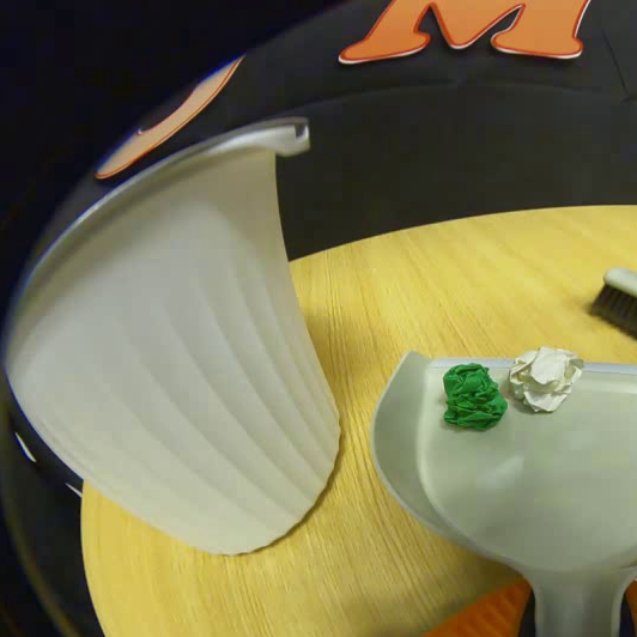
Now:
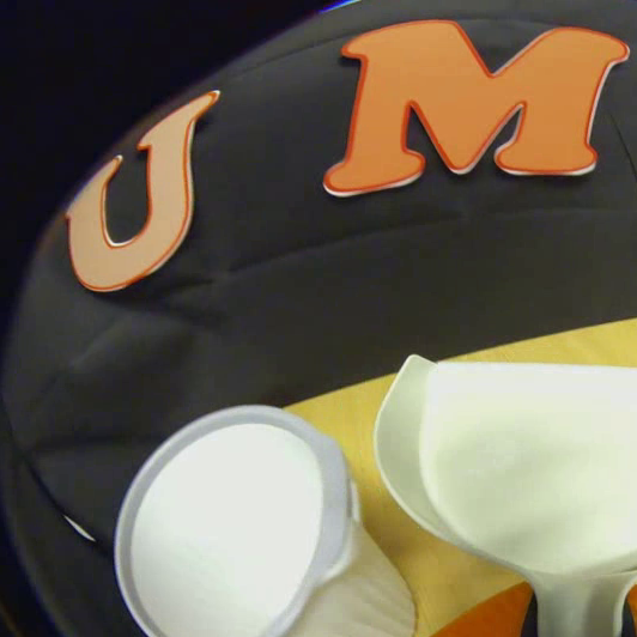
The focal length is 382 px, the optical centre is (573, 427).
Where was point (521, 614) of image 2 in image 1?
on the gripper
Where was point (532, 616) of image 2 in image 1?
on the gripper
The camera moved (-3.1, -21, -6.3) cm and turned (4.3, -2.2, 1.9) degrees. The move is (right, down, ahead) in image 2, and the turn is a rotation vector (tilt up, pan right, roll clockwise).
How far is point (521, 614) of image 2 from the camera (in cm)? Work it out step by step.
Match in image 1: it moves with the camera, so can't triangulate
Depth ≈ 10.7 cm
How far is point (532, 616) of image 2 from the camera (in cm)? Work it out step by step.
Match in image 1: it moves with the camera, so can't triangulate
Depth ≈ 10.8 cm
